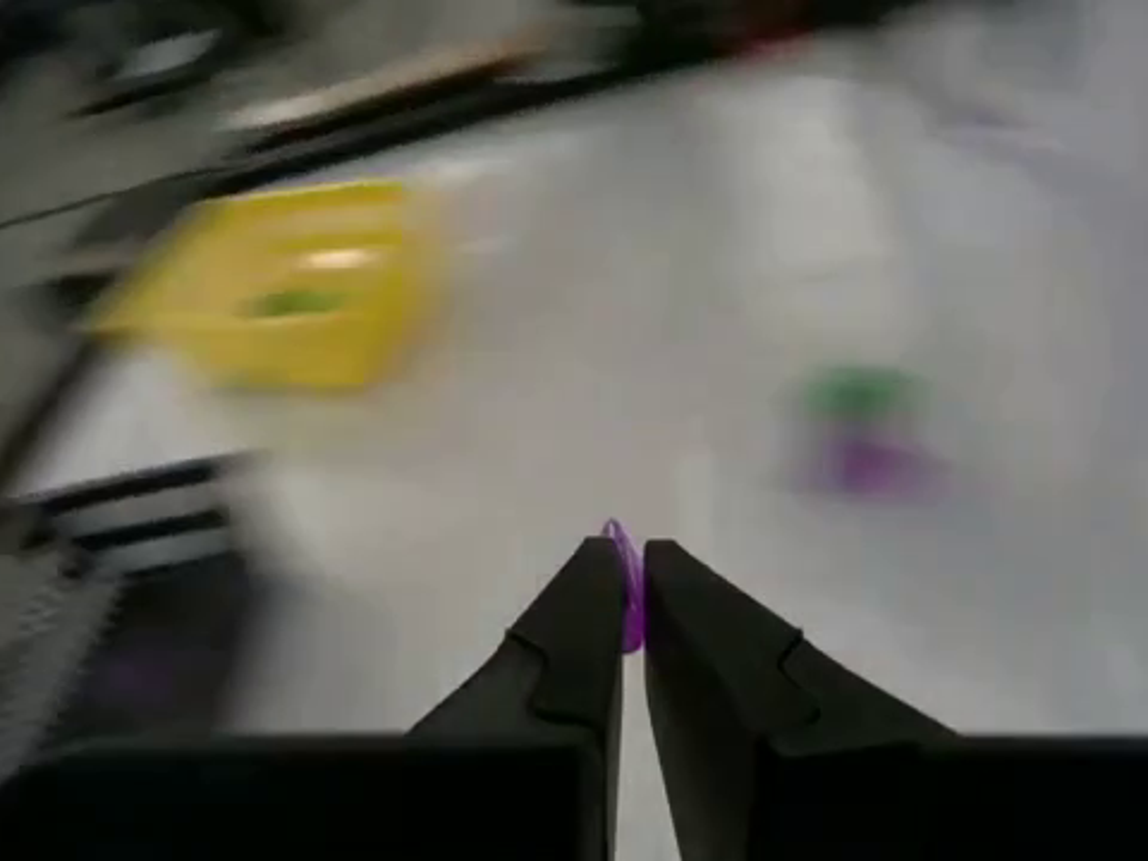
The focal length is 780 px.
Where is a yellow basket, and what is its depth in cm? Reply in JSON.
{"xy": [319, 247], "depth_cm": 45.1}
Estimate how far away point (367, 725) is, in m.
0.262
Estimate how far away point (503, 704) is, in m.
0.062
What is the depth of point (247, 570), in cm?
30.7
